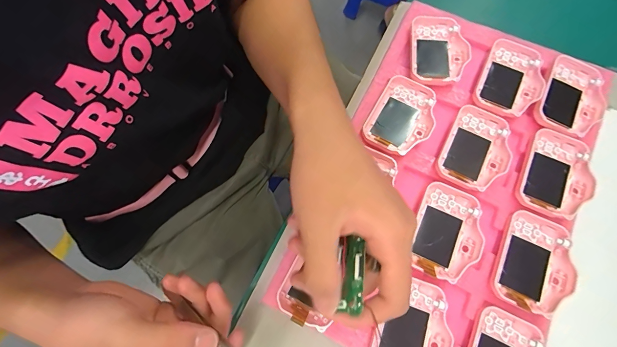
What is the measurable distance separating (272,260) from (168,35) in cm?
21.6

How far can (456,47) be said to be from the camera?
36.7 centimetres

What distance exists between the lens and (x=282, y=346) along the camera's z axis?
0.961 ft

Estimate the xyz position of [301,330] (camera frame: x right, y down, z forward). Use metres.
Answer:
(-0.006, 0.142, 0.298)

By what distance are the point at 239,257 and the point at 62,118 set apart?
0.272 m

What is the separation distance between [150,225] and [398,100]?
371 mm

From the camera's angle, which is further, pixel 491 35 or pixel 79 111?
pixel 491 35

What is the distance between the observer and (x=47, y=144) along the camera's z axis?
220mm

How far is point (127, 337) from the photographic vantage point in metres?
0.228

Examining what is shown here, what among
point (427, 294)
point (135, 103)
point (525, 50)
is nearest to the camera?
point (135, 103)

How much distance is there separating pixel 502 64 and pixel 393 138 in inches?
6.02

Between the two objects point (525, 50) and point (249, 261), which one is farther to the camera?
point (249, 261)

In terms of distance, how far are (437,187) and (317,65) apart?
16.1 centimetres

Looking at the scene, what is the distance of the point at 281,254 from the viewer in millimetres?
308

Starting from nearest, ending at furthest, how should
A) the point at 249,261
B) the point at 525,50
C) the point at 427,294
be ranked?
the point at 427,294, the point at 525,50, the point at 249,261

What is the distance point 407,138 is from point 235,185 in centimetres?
25.1

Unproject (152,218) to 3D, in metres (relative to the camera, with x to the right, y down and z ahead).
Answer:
(-0.222, 0.065, 0.469)

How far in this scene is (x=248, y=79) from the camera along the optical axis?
1.756 ft

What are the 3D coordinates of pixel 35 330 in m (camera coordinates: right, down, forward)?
(-0.202, 0.117, 0.244)

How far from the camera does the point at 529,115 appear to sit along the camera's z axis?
343 millimetres

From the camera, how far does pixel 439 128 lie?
34.5 cm

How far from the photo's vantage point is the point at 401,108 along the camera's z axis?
1.146 feet

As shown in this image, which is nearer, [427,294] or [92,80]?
[92,80]
